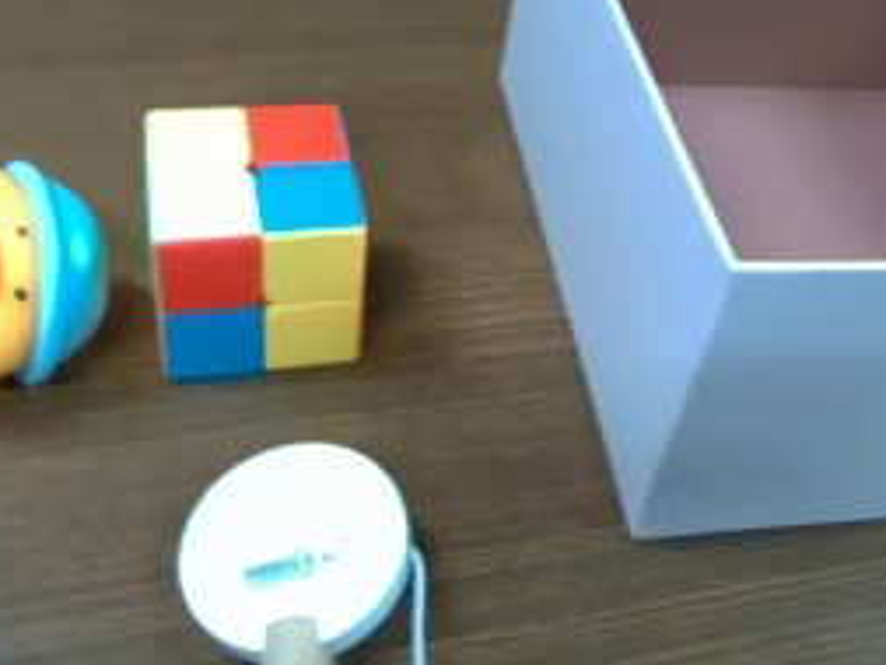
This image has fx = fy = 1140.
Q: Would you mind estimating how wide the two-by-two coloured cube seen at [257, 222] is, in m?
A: 0.049
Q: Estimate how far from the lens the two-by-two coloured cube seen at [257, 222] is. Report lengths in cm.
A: 26.6
